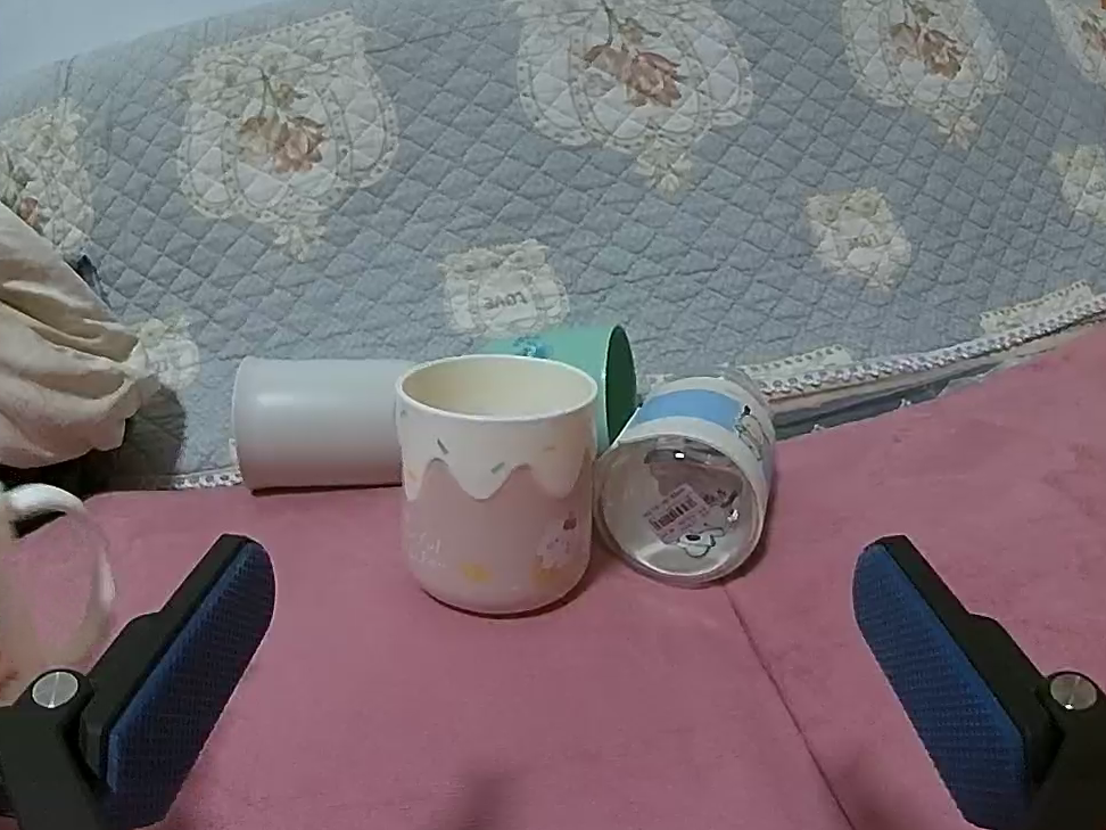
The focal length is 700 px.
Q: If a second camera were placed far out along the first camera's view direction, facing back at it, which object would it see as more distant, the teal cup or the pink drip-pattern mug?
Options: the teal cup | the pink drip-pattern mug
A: the pink drip-pattern mug
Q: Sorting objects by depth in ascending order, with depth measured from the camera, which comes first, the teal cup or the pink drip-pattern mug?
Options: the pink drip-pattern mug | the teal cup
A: the pink drip-pattern mug
